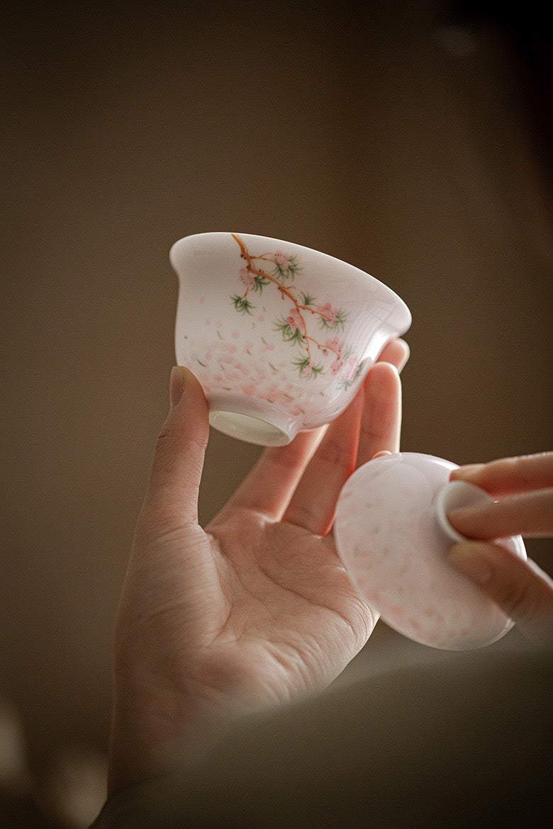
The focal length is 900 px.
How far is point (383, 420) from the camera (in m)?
0.410
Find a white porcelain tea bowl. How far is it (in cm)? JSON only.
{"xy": [277, 331], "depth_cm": 32.9}
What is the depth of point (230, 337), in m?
0.333
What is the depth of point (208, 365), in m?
0.343
